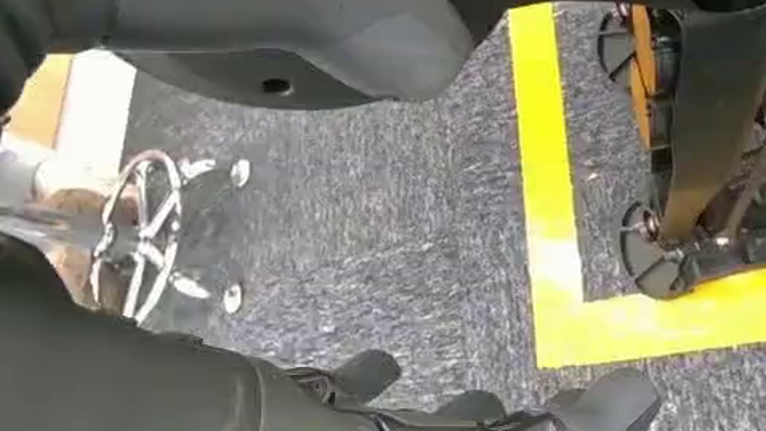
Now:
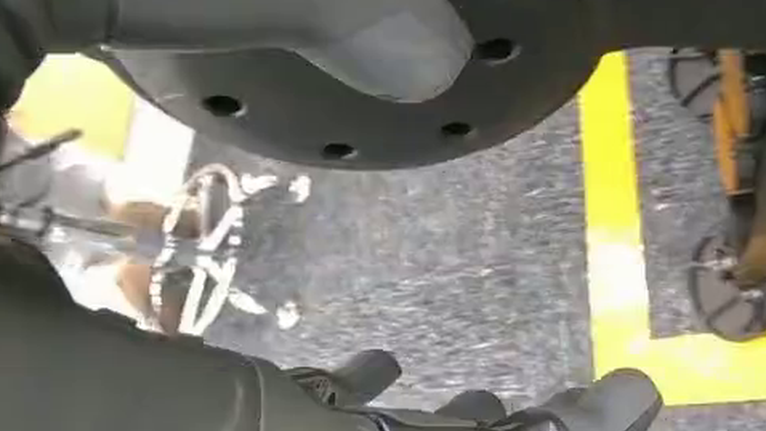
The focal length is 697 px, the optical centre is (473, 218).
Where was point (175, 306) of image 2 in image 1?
[117, 294]
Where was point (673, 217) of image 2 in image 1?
[604, 185]
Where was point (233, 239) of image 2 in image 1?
[173, 225]
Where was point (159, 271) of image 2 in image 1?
[98, 259]
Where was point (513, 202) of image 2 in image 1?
[452, 178]
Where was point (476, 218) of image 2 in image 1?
[417, 194]
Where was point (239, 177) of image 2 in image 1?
[177, 162]
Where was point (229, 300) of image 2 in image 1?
[173, 285]
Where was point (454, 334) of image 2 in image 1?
[398, 308]
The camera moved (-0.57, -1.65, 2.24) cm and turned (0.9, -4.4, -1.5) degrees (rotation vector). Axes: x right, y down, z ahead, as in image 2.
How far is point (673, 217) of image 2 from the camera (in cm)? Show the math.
In image 1: (604, 185)
Lens distortion: small
Corrected for the turn = (604, 185) rotated by (-0.9, 4.4, 1.5) degrees = (661, 200)
Parallax in y = 200 - 217 = -17 px
Pixels from centre = 200 - 218 = -18 px
Depth = (focal length × move down - pixels from centre × move ahead) / parallax = (697 × (-1.65) - (-18) × 2.24) / (-17) = (-1150.05 - (-40.32)) / (-17) = -1109.73 / (-17) = 65.3 cm
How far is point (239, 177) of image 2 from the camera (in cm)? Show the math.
In image 1: (177, 162)
Lens distortion: small
Corrected for the turn = (177, 162) rotated by (-0.9, 4.4, 1.5) degrees = (240, 168)
Parallax in y = 168 - 177 = -9 px, too small to triangulate
Depth ≈ 121.9 cm
